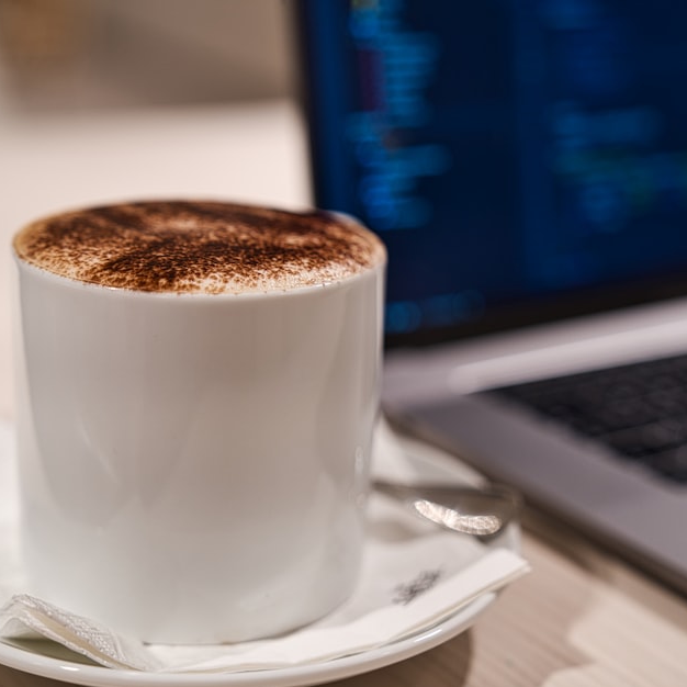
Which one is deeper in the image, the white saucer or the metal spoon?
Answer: metal spoon
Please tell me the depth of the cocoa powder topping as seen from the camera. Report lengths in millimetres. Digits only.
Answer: 367
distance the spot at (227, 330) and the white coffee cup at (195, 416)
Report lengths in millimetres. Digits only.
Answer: 21
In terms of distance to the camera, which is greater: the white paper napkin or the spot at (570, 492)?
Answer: spot at (570, 492)
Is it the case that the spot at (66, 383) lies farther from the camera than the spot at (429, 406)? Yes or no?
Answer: No
